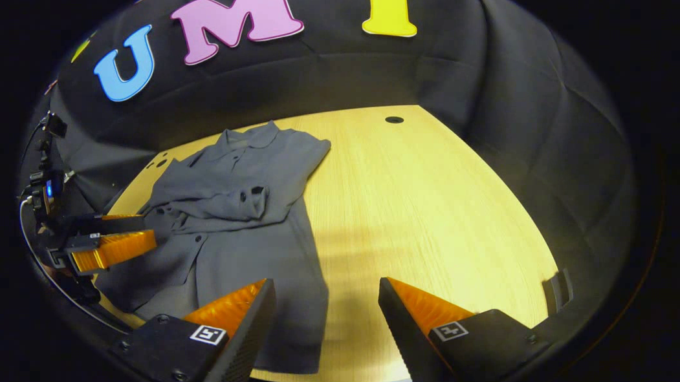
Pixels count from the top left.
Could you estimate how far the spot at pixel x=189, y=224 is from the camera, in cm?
29.4 cm
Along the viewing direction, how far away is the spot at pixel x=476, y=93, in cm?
52.5 cm
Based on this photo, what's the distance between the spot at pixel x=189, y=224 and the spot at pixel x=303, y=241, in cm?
22.1 cm
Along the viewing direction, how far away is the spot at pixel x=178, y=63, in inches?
13.8 in
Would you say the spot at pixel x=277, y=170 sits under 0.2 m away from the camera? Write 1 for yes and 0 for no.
0
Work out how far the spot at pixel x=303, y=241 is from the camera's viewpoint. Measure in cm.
26.7 cm
